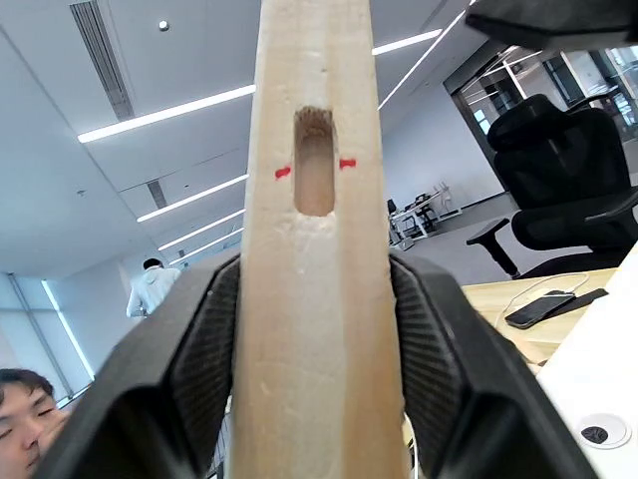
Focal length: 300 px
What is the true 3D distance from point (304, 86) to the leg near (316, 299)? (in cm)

Close to 6.4 cm.

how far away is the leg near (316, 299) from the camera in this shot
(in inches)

The depth is 2.9 in.

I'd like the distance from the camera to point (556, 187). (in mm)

I'd say 1276 mm.

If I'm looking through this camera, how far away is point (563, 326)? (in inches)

Close to 23.9 in.

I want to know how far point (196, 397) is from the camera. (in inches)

Its depth is about 2.3 in.

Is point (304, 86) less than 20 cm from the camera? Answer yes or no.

Yes.

